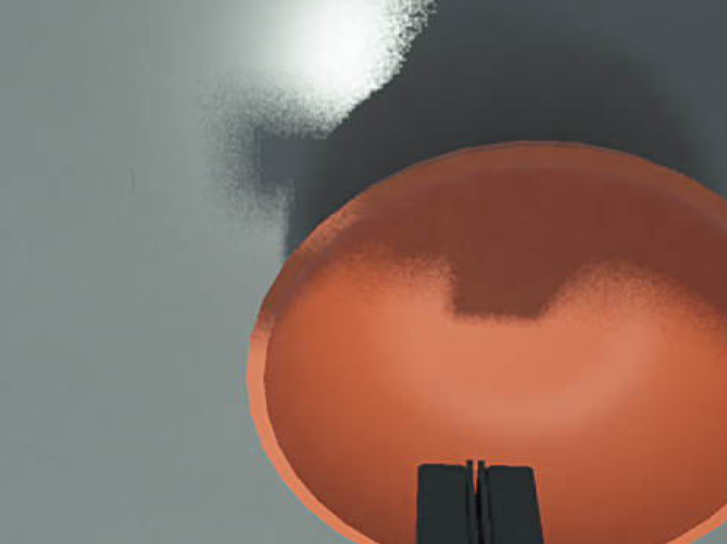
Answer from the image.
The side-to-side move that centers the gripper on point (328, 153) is 1 in left.
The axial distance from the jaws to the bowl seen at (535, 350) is 2 in.
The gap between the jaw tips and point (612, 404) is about 2 in.
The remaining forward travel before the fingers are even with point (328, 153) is 2 in.
